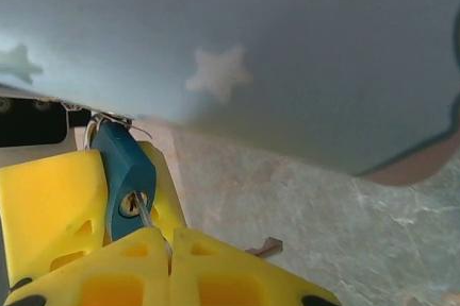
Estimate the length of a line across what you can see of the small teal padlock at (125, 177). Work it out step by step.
Physical size ≈ 1.3 cm
Edge pixels: (108, 181), (156, 172)
Apparent size = √((156 - 108)² + (181 - 172)²) = 49 px
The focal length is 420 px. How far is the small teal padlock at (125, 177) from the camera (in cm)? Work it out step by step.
Depth = focal length × physical size / apparent size = 420 × 1.3 / 49 = 11.1 cm
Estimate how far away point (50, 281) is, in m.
0.07
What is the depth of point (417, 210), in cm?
15.4
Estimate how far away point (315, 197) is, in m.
0.23
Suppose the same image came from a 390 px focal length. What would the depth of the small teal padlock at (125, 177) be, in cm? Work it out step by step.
Depth = focal length × physical size / apparent size = 390 × 1.3 / 49 = 10.3 cm
